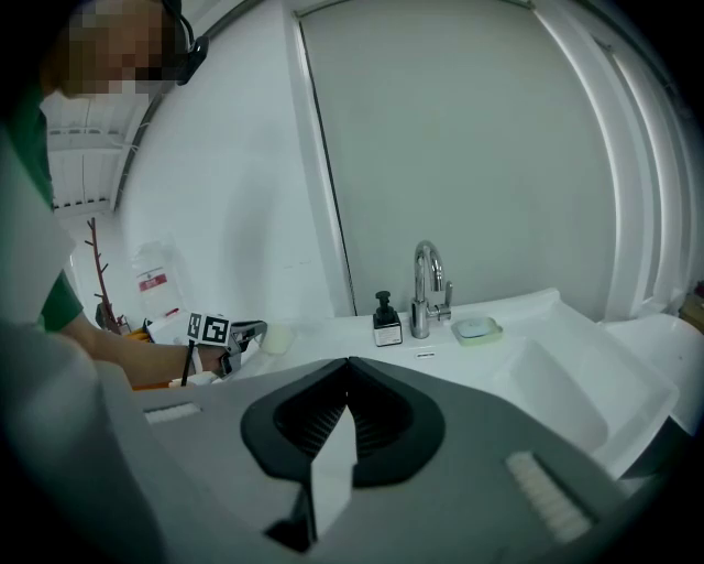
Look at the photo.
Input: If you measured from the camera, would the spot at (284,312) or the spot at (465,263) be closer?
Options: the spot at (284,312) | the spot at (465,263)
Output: the spot at (465,263)
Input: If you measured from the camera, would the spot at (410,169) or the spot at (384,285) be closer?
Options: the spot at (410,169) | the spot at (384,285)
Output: the spot at (410,169)
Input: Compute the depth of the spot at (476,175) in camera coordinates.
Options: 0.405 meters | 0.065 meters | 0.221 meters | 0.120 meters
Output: 0.405 meters
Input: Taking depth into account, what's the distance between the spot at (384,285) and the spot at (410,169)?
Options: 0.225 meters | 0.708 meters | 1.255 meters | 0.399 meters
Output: 0.399 meters
